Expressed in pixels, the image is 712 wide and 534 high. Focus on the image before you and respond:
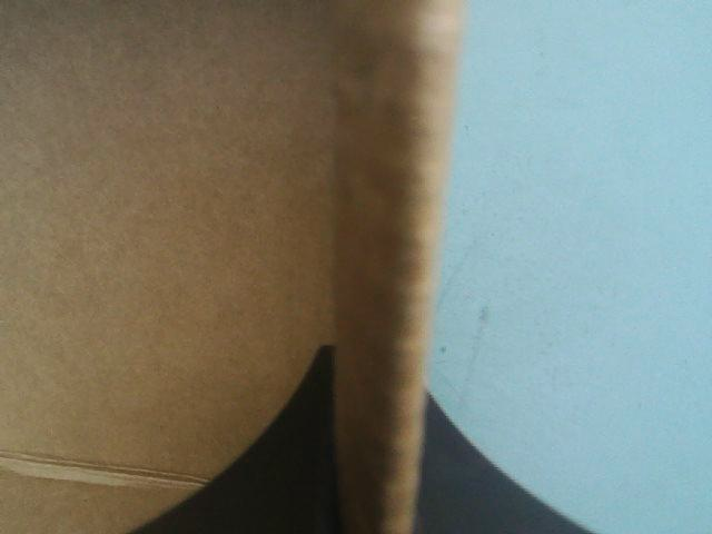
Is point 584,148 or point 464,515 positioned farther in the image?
point 584,148

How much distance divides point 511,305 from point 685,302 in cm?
11.8

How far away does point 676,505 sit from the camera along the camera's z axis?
1.132 ft

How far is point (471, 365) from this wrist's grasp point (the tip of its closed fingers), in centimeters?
27.1

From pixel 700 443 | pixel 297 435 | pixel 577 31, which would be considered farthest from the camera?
pixel 577 31

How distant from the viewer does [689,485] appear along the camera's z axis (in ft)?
1.142

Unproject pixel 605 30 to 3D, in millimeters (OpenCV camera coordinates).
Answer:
(202, -169, 446)

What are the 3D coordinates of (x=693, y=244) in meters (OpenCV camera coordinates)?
(0.240, 0.002, 0.392)

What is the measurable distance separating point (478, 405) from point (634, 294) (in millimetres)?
134

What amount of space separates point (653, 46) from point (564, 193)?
0.148 meters

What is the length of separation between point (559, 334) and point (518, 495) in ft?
1.103

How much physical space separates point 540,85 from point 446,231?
143mm

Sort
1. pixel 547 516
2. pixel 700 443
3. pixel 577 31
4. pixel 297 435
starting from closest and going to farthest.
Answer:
pixel 547 516, pixel 297 435, pixel 700 443, pixel 577 31

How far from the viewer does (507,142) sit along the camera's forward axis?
0.422 metres

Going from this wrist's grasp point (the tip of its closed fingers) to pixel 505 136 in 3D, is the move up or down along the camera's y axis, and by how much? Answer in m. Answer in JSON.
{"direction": "up", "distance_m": 0.113}

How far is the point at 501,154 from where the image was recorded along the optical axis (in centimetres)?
41.9

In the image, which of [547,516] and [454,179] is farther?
[454,179]

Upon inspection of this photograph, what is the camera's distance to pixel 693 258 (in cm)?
39.0

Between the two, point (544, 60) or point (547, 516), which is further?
point (544, 60)

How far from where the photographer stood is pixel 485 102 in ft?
1.417

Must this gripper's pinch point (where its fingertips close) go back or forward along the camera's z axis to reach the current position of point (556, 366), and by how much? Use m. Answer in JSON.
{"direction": "forward", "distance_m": 0.251}

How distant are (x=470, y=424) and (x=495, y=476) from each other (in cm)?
31.2

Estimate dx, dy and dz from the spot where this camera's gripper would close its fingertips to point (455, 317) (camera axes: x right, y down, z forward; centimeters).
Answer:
(6.9, 2.1, 26.3)

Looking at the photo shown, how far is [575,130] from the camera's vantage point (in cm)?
42.2

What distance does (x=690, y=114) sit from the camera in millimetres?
421

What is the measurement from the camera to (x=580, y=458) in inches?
14.01

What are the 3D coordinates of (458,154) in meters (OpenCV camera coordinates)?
(0.080, -0.067, 0.421)
